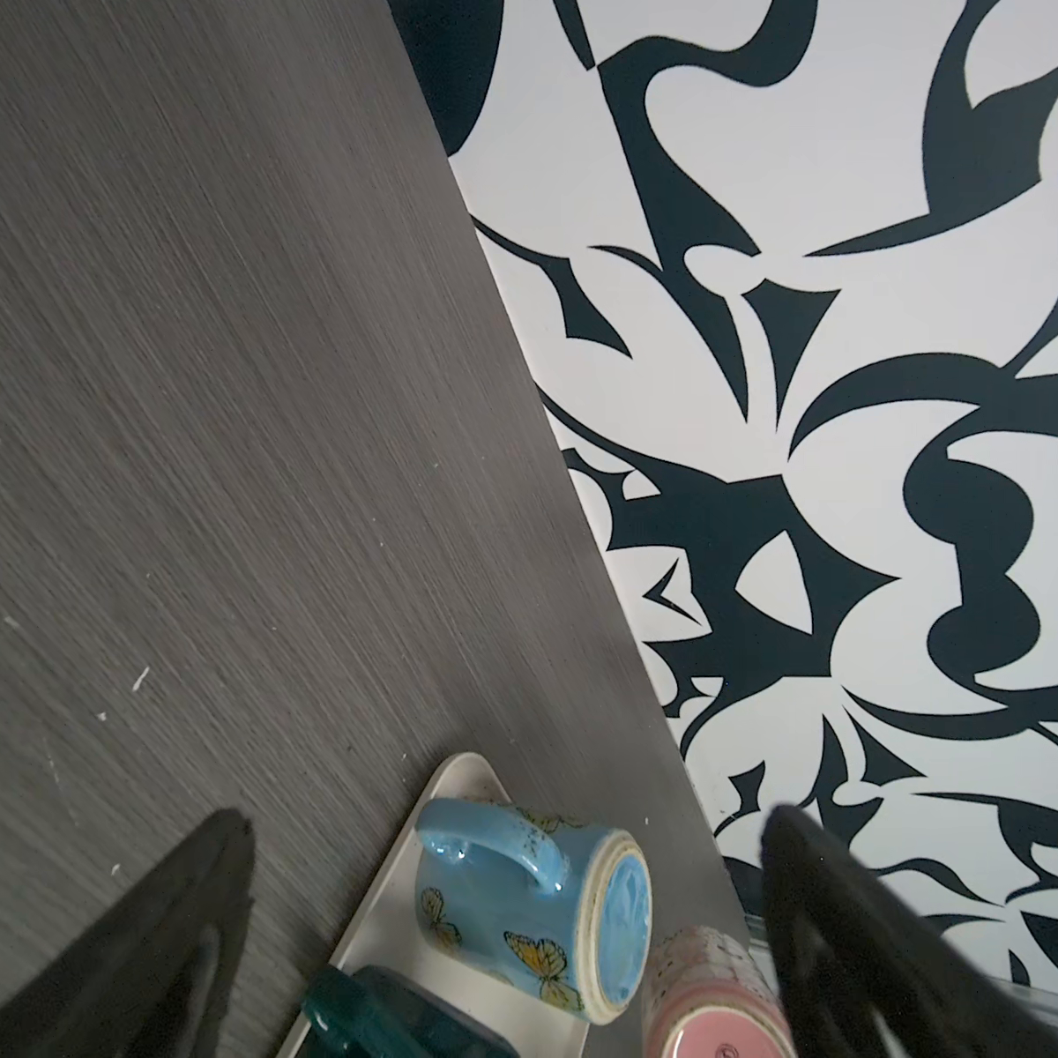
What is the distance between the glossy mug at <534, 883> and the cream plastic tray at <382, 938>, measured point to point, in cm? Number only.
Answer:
9.7
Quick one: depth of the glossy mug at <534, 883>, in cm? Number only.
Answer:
31.0
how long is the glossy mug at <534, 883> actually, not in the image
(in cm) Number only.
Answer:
13.7
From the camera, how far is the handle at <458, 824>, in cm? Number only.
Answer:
31.2
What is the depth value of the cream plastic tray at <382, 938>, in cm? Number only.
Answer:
33.2
